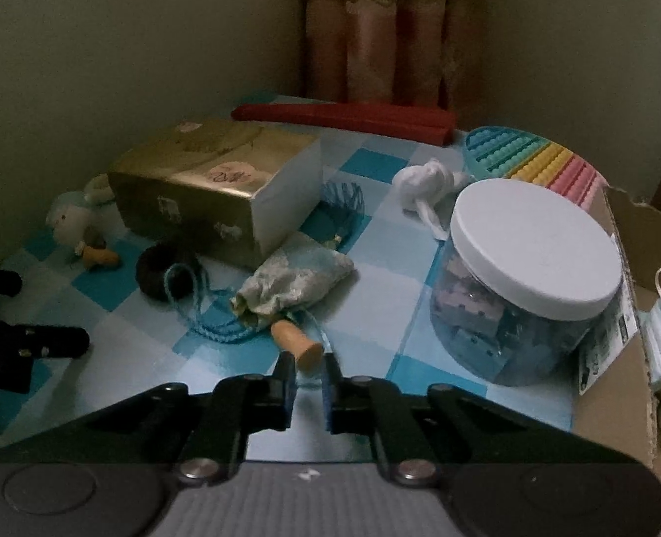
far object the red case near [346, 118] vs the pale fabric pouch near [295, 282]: The red case.
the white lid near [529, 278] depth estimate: 0.142 meters.
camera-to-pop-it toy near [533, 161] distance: 0.373 meters.
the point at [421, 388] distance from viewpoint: 0.181 meters.
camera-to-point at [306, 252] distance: 0.225 meters.
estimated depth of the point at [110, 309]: 0.211 meters.
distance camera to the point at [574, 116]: 0.860 meters.
